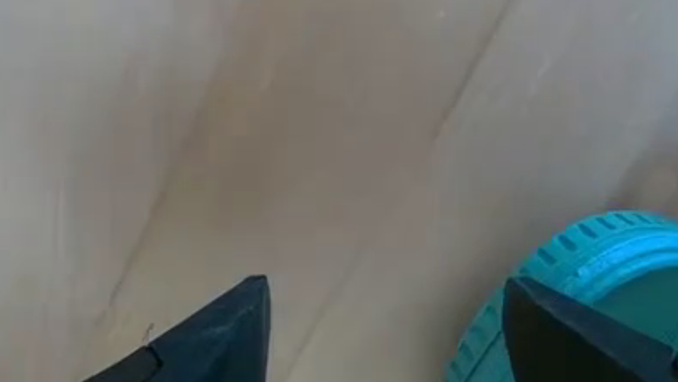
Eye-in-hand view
From the lens, the surface at [4, 261] is about 0.12 metres away.
The surface at [226, 363] and the surface at [162, 261] are 0.06 metres apart.
The z-distance from the camera to the surface at [392, 32] is 0.12 metres.
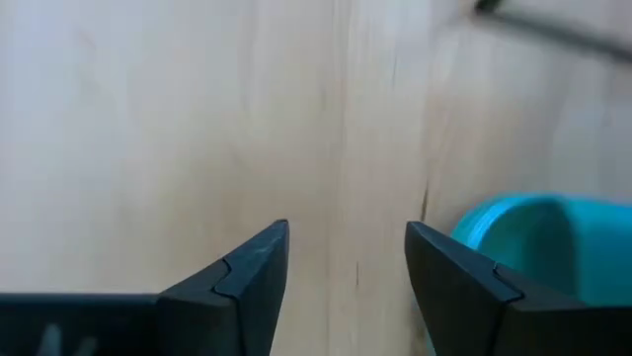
From the lens, the surface at [145, 47] is about 0.14 metres away.
The surface at [352, 268] and the surface at [145, 47] are 0.14 metres apart.
The z-distance from the camera to the surface at [143, 21] is 0.14 metres.
